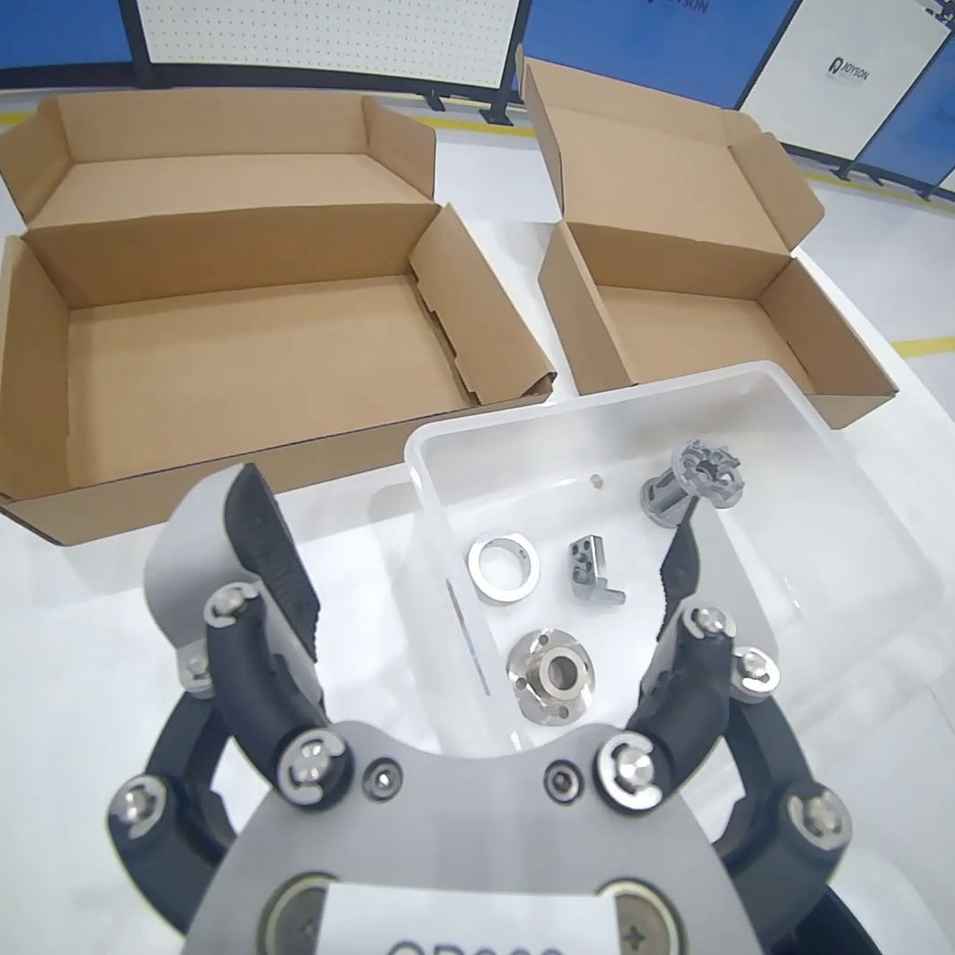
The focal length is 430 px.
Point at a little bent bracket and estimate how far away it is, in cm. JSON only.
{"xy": [592, 571], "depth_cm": 29.0}
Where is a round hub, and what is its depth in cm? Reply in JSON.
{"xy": [551, 674], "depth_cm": 26.3}
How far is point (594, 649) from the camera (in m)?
0.29
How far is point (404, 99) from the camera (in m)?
1.79
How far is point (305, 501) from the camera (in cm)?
29.9
